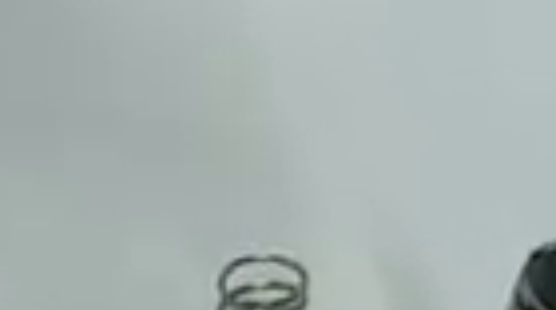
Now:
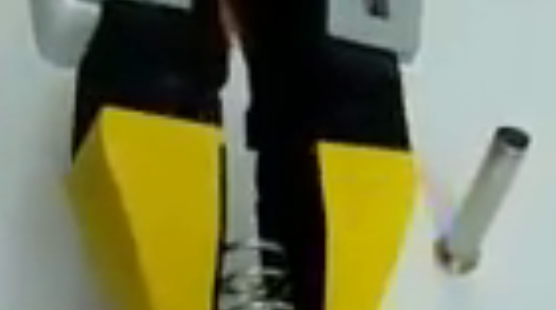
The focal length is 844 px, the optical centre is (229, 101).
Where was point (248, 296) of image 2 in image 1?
moved
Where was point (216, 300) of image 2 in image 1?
moved
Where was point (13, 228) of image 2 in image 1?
out of view
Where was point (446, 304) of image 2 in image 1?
out of view
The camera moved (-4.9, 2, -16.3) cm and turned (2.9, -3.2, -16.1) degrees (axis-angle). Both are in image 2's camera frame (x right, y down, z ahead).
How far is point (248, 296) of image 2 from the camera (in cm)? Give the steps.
Same point in image 1: it moved, so can't triangulate
Estimated depth ≈ 13.9 cm
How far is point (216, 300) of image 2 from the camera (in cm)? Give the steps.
Same point in image 1: it moved, so can't triangulate
Estimated depth ≈ 13.4 cm
